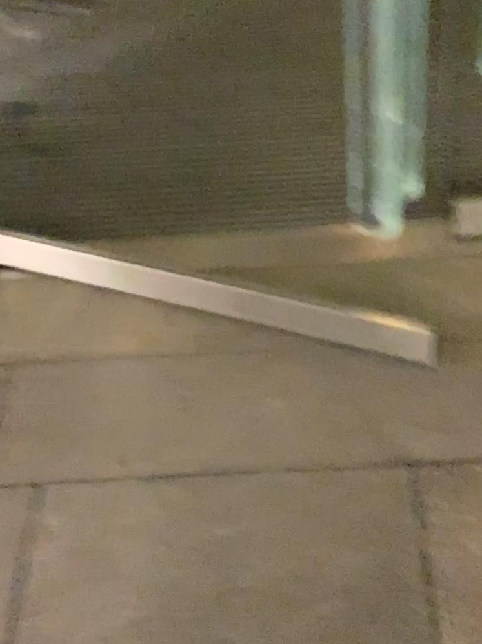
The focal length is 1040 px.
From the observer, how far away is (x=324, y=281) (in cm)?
255

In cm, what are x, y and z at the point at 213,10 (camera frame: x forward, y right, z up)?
(366, -10, 112)

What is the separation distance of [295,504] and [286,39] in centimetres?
191

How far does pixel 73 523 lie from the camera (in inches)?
82.6

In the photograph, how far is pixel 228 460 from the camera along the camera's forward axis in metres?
2.18

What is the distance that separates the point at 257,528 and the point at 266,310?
57 centimetres

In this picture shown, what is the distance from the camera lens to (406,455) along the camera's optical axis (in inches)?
84.7

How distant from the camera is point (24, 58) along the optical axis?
354 cm

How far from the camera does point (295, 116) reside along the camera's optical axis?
10.3ft

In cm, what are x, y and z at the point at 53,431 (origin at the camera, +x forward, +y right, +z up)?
(228, -41, -24)

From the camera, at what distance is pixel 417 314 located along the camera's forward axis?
2.44m

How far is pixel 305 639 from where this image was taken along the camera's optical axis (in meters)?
1.87

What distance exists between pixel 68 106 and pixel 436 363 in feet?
5.18

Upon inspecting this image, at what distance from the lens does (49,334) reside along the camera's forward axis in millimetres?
2501

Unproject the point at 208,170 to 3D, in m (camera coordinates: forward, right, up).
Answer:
(2.98, -0.09, 0.44)
